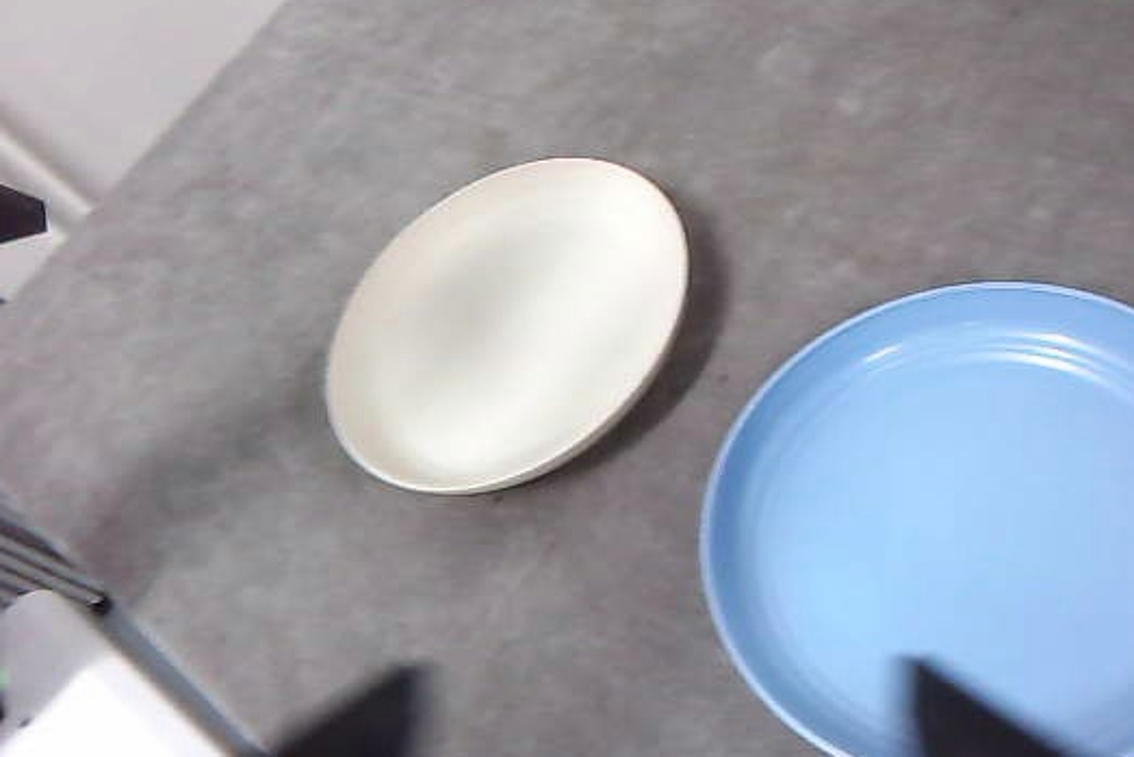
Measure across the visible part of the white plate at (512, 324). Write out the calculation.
True size ≈ 20.1 cm
Opposite edges: (366, 470), (653, 183)
Size in the image = √((653 − 366)² + (470 − 183)²) = 406 px
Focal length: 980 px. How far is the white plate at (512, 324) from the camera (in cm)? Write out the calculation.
Distance = focal length × true size / size in the image = 980 × 20.1 / 406 = 48.5 cm
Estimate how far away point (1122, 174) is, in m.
0.42
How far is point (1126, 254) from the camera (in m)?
0.41
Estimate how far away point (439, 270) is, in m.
0.55
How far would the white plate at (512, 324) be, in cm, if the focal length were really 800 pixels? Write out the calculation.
Distance = focal length × true size / size in the image = 800 × 20.1 / 406 = 39.6 cm
